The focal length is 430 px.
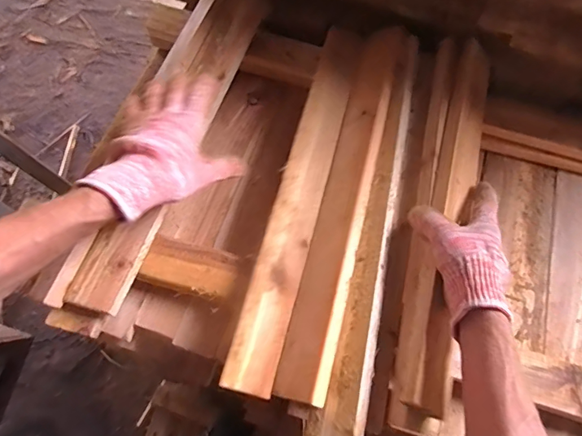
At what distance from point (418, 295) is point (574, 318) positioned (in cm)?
24.5

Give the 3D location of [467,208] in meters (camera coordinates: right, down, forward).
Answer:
(0.204, -0.010, 0.502)

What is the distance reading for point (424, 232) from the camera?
44.3 cm

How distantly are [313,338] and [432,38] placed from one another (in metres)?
0.447

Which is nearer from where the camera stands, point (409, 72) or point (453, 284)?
point (453, 284)

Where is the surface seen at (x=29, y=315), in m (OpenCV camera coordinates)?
(-1.274, 0.476, 2.130)

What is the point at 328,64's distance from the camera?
60.0cm

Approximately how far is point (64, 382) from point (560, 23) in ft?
7.502

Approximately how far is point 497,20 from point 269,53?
32.1cm

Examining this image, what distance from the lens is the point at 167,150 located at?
409 mm

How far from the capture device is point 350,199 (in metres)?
0.492

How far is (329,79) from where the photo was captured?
590 mm

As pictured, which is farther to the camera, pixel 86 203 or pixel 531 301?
pixel 531 301

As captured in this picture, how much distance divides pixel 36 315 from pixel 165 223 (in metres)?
1.942

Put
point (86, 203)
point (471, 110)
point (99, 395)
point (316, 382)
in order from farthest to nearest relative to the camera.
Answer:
1. point (99, 395)
2. point (471, 110)
3. point (316, 382)
4. point (86, 203)

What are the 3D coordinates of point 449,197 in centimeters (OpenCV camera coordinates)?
(17.5, -2.3, 47.9)

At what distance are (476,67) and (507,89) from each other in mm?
92

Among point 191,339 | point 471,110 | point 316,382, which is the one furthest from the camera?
point 471,110

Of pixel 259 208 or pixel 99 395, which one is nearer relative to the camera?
pixel 259 208

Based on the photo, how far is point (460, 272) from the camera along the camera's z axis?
39.8 centimetres

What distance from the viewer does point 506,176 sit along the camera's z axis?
0.602m

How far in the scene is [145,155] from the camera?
40.5 cm

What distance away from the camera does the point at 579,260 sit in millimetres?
555
